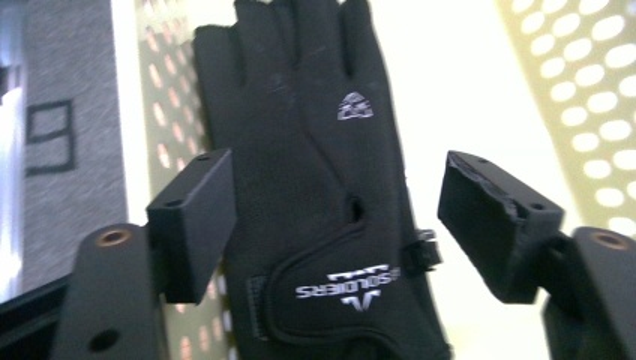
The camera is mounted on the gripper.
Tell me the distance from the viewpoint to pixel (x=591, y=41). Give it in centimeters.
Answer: Around 16.0 centimeters.
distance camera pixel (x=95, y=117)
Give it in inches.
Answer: Around 35.6 inches.
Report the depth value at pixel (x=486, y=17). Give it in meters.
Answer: Around 0.209 meters.
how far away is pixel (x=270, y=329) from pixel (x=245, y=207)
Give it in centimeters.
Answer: Around 5.1 centimeters.
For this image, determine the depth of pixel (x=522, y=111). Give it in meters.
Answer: Around 0.194 meters.
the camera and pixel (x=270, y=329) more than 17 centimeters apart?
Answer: No.
